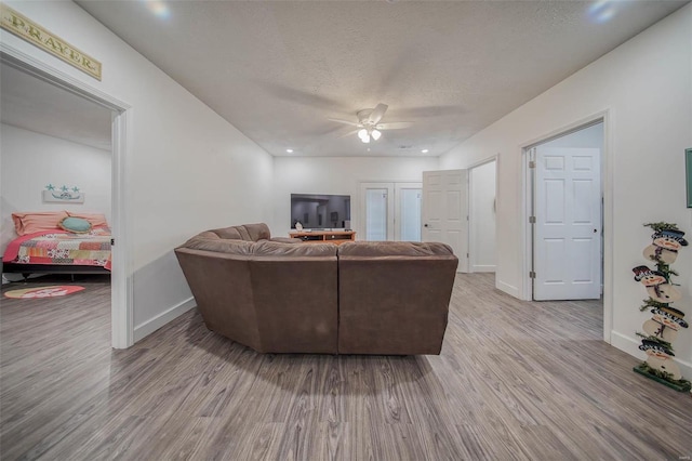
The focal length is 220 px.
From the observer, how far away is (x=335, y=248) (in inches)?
65.1

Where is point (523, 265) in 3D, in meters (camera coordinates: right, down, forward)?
(2.35, 0.46, 2.96)

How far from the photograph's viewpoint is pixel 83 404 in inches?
52.8

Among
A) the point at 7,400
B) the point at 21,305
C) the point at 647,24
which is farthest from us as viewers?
the point at 21,305

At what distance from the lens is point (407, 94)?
266cm

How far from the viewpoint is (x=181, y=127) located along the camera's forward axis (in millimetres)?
2531

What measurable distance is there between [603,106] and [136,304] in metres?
4.59

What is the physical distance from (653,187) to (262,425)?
3.18 metres

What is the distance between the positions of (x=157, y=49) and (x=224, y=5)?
0.91m

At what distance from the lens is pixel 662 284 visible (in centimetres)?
154

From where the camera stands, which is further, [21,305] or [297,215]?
[297,215]

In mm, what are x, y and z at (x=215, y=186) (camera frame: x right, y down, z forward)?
(-1859, -625, 3191)

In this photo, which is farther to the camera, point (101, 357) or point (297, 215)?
point (297, 215)

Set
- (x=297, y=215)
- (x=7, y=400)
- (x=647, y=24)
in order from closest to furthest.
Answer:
1. (x=7, y=400)
2. (x=647, y=24)
3. (x=297, y=215)

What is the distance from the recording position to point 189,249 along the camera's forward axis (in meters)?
1.89

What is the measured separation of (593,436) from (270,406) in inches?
68.2

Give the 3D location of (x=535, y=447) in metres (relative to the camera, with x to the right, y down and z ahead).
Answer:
(0.93, 1.06, 1.10)

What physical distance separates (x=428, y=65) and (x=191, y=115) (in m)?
2.71

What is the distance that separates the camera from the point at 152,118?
2170 millimetres

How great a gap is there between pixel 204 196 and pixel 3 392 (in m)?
2.15

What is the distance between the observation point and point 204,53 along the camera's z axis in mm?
2006

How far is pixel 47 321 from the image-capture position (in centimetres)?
234
